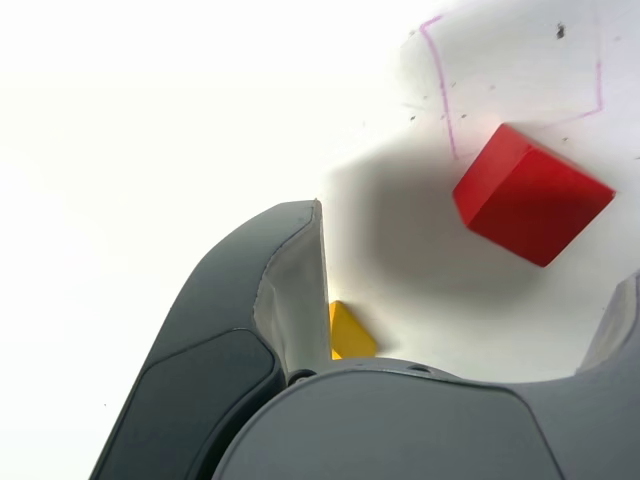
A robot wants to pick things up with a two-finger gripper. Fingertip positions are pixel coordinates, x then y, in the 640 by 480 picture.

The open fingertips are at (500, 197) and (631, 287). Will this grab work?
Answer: No

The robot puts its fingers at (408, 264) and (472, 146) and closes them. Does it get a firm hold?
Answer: No

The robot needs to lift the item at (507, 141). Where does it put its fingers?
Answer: [[477, 243], [571, 119]]

